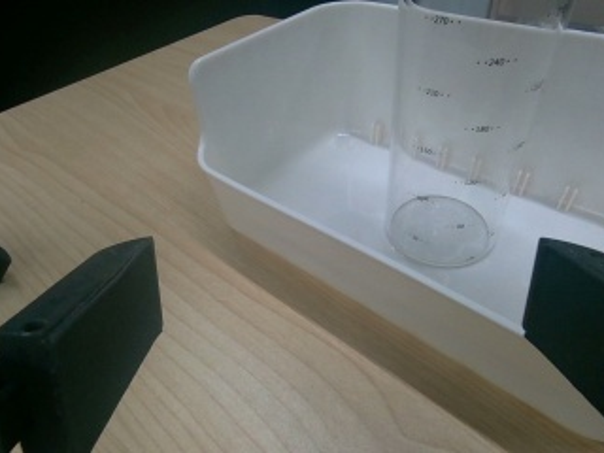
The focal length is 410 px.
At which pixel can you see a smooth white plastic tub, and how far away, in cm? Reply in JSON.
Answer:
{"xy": [284, 121], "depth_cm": 26.3}

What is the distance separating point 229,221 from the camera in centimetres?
23.3

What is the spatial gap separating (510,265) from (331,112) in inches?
6.24

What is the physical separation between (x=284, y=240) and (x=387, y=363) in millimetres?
73

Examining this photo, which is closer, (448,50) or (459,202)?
(448,50)

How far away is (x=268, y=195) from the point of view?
0.263 m

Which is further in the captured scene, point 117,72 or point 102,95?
point 117,72

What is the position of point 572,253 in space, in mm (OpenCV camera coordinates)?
(55, 6, 83)

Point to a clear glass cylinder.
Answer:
(452, 142)

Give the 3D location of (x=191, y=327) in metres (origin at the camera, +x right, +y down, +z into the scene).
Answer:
(-0.053, 0.049, 0.199)

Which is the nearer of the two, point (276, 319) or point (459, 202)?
point (459, 202)

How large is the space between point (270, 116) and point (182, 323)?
13.2cm

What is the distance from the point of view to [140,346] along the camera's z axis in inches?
3.27

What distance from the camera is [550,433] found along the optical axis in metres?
0.150

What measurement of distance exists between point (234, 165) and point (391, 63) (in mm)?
120

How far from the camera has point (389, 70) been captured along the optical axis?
0.264 m

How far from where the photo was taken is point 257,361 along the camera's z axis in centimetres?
18.2

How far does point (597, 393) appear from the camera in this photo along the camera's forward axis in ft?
0.247

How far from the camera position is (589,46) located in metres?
0.186
